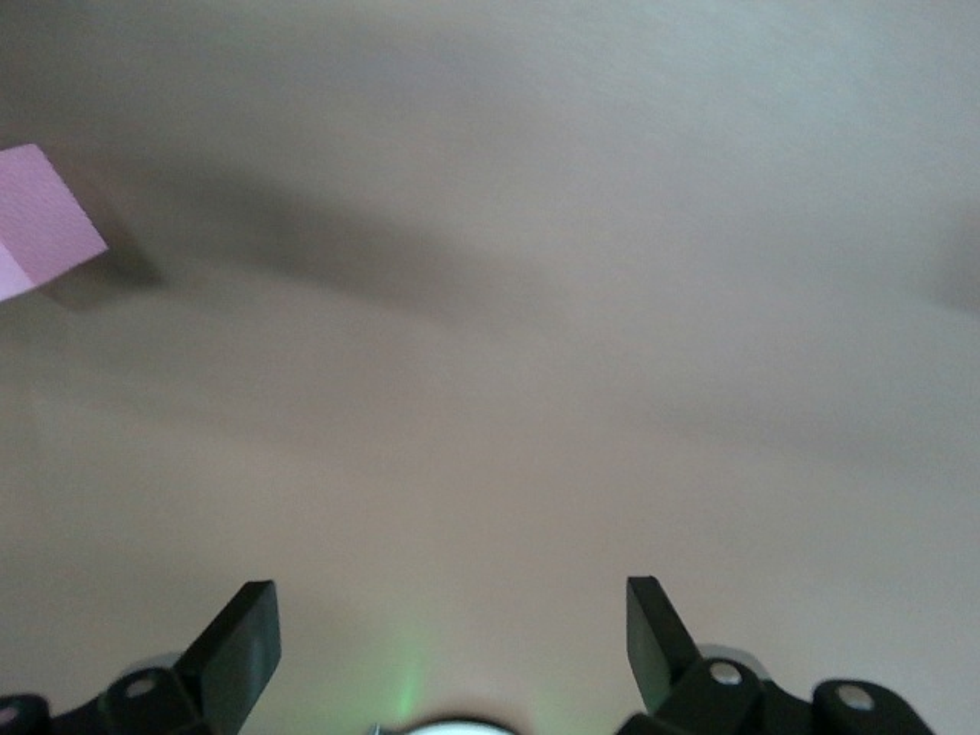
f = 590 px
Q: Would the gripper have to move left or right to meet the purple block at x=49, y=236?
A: left
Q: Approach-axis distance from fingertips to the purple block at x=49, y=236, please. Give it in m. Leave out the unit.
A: 0.140
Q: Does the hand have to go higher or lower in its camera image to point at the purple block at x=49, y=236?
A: up
